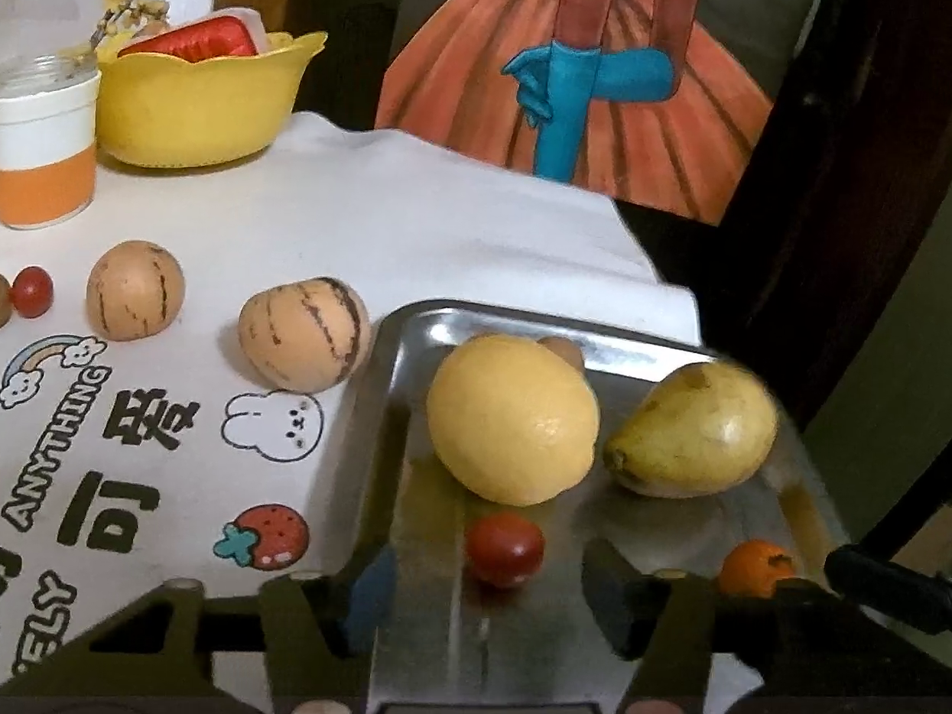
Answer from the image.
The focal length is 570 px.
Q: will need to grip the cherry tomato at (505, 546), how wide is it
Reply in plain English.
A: I'd say 2.4 centimetres.
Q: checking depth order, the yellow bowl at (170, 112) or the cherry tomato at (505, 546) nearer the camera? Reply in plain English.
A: I'd say the cherry tomato.
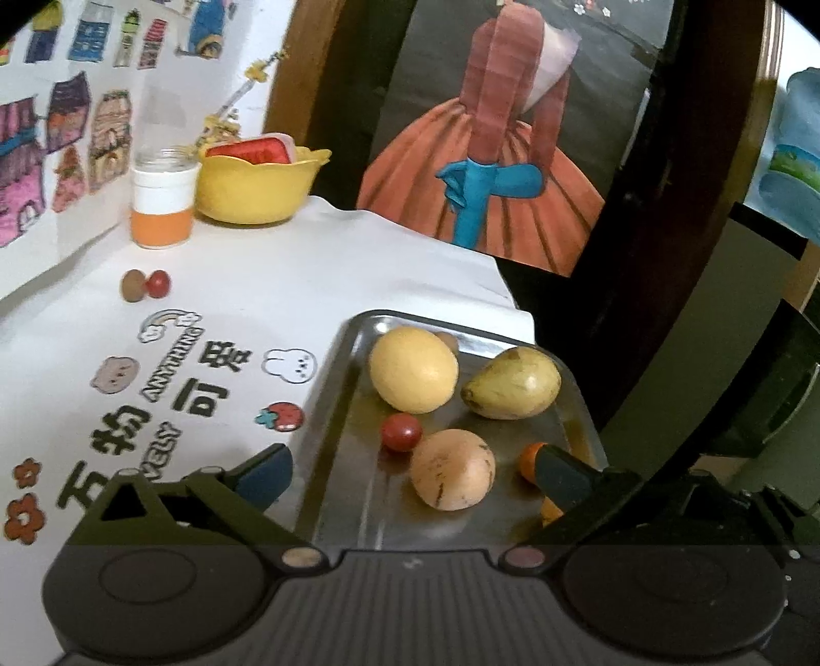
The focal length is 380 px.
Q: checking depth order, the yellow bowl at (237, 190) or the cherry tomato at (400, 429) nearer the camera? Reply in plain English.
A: I'd say the cherry tomato.
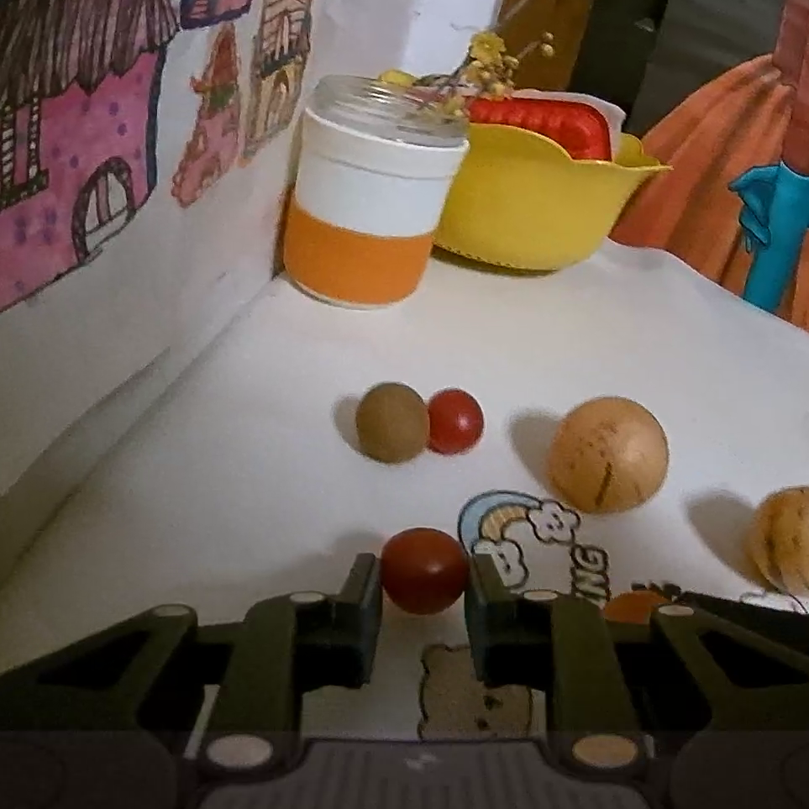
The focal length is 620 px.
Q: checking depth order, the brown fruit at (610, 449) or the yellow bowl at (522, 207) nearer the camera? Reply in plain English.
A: I'd say the brown fruit.
